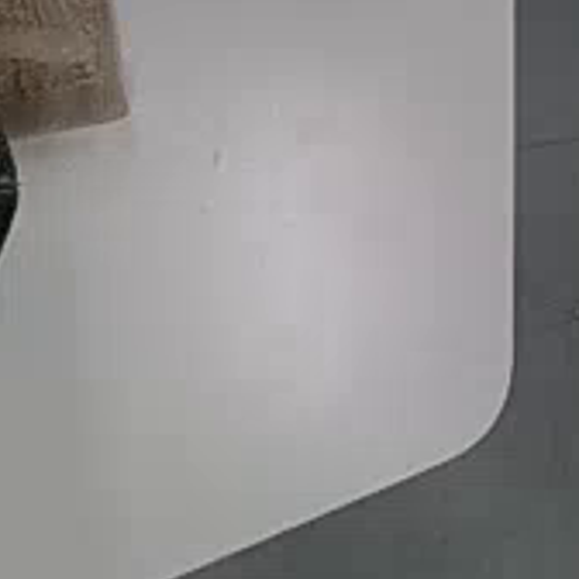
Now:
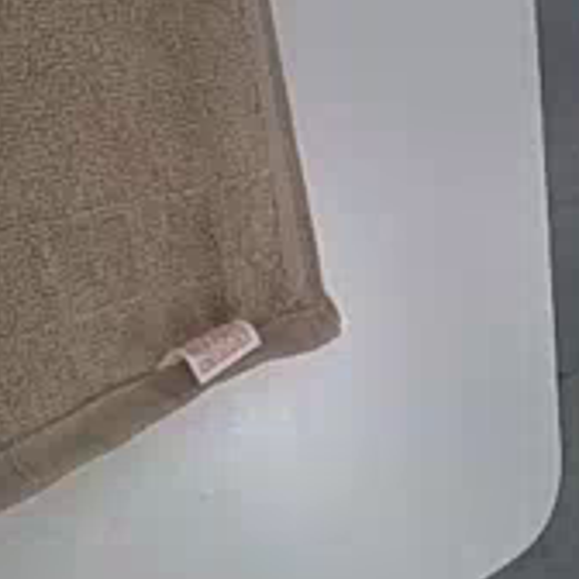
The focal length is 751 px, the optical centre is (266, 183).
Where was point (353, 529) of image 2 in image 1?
[257, 415]
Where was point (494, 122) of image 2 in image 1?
out of view
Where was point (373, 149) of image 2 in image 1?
[298, 14]
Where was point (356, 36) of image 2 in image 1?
out of view
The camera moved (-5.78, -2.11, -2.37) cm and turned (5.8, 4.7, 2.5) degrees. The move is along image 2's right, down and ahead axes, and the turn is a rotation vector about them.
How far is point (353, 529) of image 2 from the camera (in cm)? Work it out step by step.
Same point in image 1: (257, 415)
Lens distortion: small
Without the rotation = (257, 415) rotated by (-5.8, -4.7, -2.5) degrees = (206, 504)
Disparity in x = 206 - 353 = -147 px
Pixels from centre = 206 - 266 = -60 px
Depth = (focal length * move right - pixels from centre * move ahead) / disparity = (751 * (-5.78) - (-60) * (-2.37)) / (-147) = (-4340.78 - 142.2) / (-147) = -4482.98 / (-147) = 30.5 cm
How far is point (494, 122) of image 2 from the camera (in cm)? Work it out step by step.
Same point in image 1: out of view, so can't triangulate
Estimated depth ~ 35.7 cm
